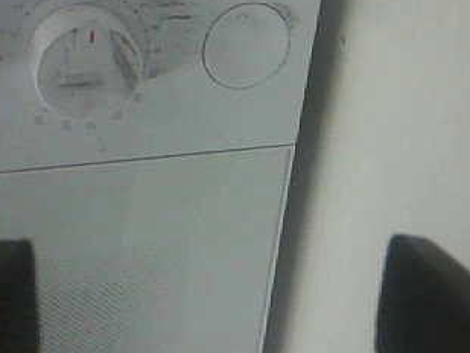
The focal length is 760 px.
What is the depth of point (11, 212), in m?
0.290
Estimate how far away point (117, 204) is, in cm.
30.5
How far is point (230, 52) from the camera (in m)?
0.288
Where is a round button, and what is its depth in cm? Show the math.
Location: (247, 44)
Opposite edges: (205, 66), (287, 25)
Size in pixels = √((287 - 205)² + (66 - 25)²) = 92 px
Real size ≈ 3.5 cm
Depth = focal length · real size / size in pixels = 760 · 3.5 / 92 = 28.9 cm
